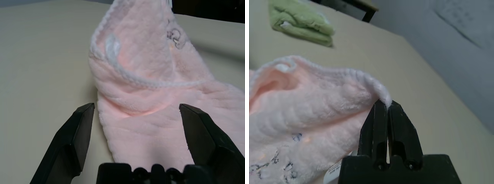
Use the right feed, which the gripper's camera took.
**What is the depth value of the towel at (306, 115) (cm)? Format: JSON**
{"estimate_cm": 14.1}

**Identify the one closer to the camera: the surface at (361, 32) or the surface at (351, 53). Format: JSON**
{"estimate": "surface at (351, 53)"}

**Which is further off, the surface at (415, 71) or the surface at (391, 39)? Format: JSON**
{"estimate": "surface at (391, 39)"}

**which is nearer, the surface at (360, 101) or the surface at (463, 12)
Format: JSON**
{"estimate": "surface at (360, 101)"}

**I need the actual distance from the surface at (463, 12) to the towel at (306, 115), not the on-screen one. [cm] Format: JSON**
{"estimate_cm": 130.7}

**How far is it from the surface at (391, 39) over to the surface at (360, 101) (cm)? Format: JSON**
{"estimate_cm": 89.4}

